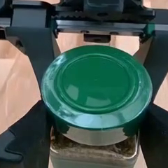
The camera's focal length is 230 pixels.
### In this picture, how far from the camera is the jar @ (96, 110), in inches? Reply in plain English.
The z-distance from the camera to the jar @ (96, 110) is 3.3 inches.

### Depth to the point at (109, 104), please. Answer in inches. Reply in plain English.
In this image, the depth of the point at (109, 104) is roughly 3.4 inches.

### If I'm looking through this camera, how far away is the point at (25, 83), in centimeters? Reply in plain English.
Looking through the camera, the point at (25, 83) is about 26.1 centimeters away.

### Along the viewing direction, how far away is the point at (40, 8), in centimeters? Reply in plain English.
The distance between the lens and the point at (40, 8) is 14.0 centimeters.

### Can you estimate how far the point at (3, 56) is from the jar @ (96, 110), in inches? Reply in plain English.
Measured point to point, the jar @ (96, 110) and the point at (3, 56) are 9.6 inches apart.

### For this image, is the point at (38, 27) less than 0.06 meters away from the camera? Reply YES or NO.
NO.

